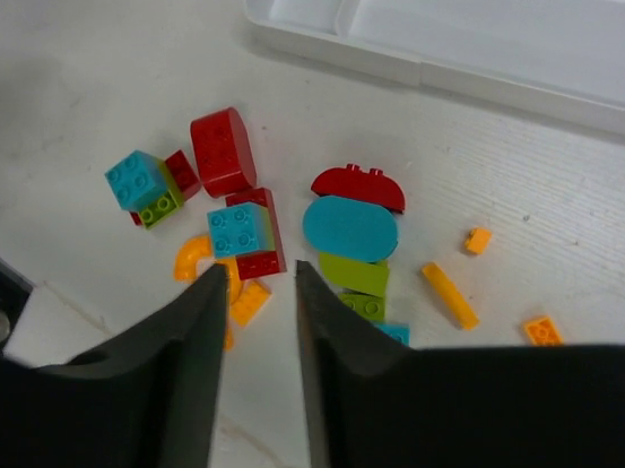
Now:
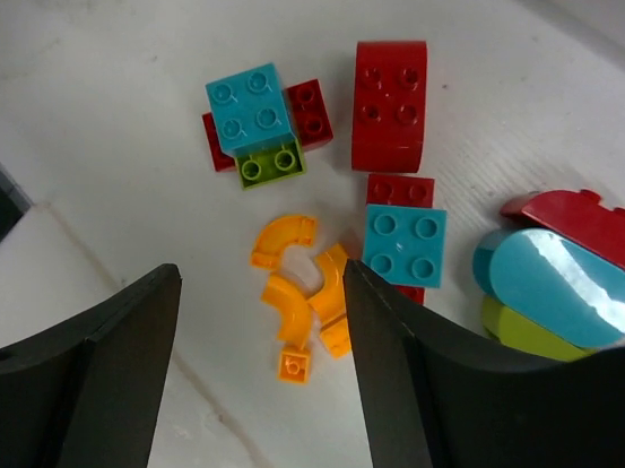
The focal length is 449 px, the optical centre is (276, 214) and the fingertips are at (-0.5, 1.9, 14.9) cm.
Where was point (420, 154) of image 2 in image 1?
[247, 174]
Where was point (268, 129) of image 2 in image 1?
[142, 188]
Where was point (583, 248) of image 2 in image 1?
[354, 199]
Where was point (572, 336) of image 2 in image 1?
[364, 257]
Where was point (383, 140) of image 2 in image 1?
[217, 174]
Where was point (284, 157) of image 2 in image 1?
[162, 202]
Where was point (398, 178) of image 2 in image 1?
[242, 193]
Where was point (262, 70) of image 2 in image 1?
[130, 155]
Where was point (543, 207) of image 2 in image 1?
[323, 182]
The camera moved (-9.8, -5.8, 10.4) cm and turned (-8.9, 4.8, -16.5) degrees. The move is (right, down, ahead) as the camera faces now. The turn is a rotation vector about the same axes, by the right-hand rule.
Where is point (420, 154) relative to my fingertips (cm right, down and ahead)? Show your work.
Same point in image 1: (247, 174)
Lens distortion: small
With the camera's turn undone = (247, 174) rotated by (8.9, -4.8, 16.5) degrees = (231, 90)
Shift in x = 231 − 420 = -189 px
Pixels from centre = 231 − 276 = -45 px
Depth = (focal length × move right − pixels from centre × move ahead) / shift = (449 × (-9.8) − (-45) × 10.4) / (-189) = (-4400.2 − (-468)) / (-189) = -3932.2 / (-189) = 20.8 cm
Right of the camera = (x − centre x) × depth / focal length = (420 − 276) × 20.8 / 449 = 6.7 cm
Down from the camera = (y − centre y) × depth / focal length = (154 − 214) × 20.8 / 449 = -2.8 cm
From the fingertips = (right, down, depth) − fingertips = (6.7, -2.8, 20.8) − (-0.5, 1.9, 14.9) = (7.2, -4.7, 5.9) cm
Would closing now pinch that exact spot? no
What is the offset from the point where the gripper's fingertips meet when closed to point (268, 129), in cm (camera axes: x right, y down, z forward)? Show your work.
Same point in image 1: (142, 188)
Lens distortion: small
With the camera's turn undone = (142, 188) rotated by (8.9, -4.8, 16.5) degrees = (120, 71)
Shift in x = 120 − 268 = -148 px
Pixels from centre = 120 − 276 = -156 px
Depth = (focal length × move right − pixels from centre × move ahead) / shift = (449 × (-9.8) − (-156) × 10.4) / (-148) = (-4400.2 − (-1622.4)) / (-148) = -2777.8 / (-148) = 18.8 cm
Right of the camera = (x − centre x) × depth / focal length = (268 − 276) × 18.8 / 449 = -0.3 cm
Down from the camera = (y − centre y) × depth / focal length = (129 − 214) × 18.8 / 449 = -3.6 cm
From the fingertips = (right, down, depth) − fingertips = (-0.3, -3.6, 18.8) − (-0.5, 1.9, 14.9) = (0.2, -5.5, 3.9) cm
Would closing now pinch that exact spot? no
